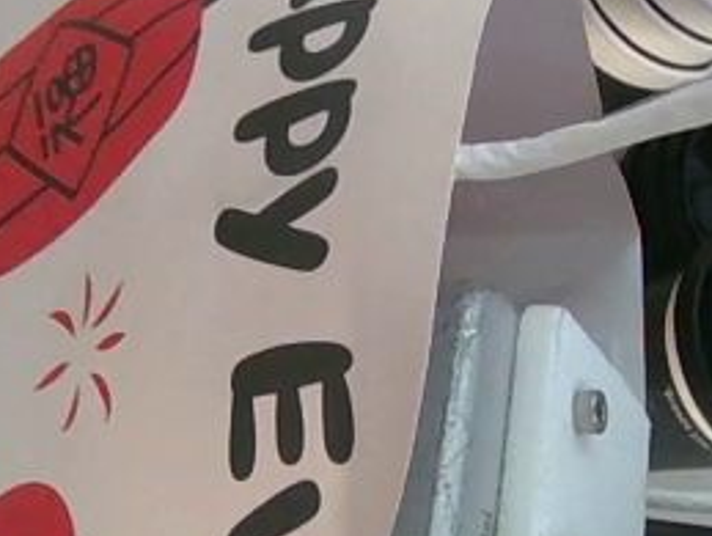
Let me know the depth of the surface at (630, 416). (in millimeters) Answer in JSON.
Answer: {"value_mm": 141}
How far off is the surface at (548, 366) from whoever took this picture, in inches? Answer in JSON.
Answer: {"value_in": 4.7}
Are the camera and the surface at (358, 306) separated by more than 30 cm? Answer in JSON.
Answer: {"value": false}
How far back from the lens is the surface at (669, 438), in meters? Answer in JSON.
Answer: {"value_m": 0.391}
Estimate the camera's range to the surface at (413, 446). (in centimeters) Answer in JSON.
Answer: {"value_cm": 11.8}
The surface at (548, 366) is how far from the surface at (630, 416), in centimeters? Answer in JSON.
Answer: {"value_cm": 2.7}
